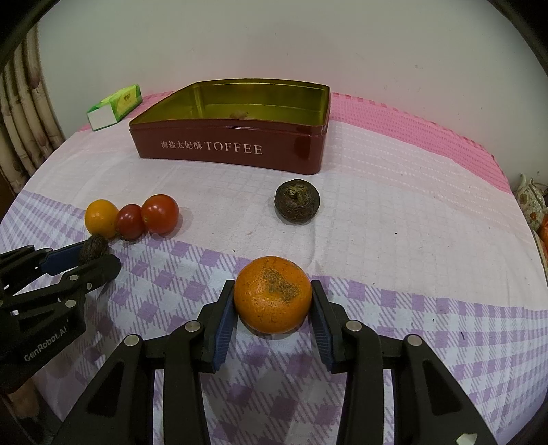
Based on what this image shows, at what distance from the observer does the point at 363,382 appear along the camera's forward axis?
4.6cm

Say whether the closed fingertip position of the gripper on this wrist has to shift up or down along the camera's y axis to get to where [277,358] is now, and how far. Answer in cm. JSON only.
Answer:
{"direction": "down", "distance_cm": 3.3}

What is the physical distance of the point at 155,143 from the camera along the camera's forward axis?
0.658ft

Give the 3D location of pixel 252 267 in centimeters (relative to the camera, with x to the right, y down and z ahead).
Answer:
(-1.0, 1.8, 10.3)

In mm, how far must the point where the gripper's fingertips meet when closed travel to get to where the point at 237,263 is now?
29

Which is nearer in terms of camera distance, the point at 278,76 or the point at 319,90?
the point at 319,90

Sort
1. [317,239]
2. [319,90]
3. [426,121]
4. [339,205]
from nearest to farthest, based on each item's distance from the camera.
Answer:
1. [317,239]
2. [339,205]
3. [319,90]
4. [426,121]

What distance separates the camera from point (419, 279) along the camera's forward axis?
0.126m

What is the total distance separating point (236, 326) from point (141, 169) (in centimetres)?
21.0

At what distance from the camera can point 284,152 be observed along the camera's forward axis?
0.179m

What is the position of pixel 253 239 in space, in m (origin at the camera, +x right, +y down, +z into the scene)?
(-0.013, 0.006, 0.149)

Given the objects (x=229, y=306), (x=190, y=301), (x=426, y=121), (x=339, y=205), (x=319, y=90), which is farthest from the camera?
(x=426, y=121)

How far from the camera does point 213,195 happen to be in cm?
17.6

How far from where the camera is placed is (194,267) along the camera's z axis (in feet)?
0.443

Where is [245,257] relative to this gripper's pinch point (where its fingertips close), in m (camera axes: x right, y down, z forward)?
(-0.019, -0.019, 0.011)

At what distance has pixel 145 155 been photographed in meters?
0.218

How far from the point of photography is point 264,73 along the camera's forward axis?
362 millimetres

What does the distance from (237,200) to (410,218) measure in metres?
0.155

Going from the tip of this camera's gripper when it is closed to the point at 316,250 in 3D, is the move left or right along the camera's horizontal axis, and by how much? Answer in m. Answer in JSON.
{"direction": "right", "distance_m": 0.029}

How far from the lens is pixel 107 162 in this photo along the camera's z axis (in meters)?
0.229

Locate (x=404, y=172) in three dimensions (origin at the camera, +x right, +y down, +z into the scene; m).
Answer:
(0.154, -0.069, 0.203)

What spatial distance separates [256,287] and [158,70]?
0.610 meters

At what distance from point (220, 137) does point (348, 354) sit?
0.631ft

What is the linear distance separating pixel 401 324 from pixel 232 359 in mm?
107

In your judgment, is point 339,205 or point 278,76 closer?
point 339,205

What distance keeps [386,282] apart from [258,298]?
9.1 centimetres

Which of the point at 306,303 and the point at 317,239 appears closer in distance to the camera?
the point at 306,303
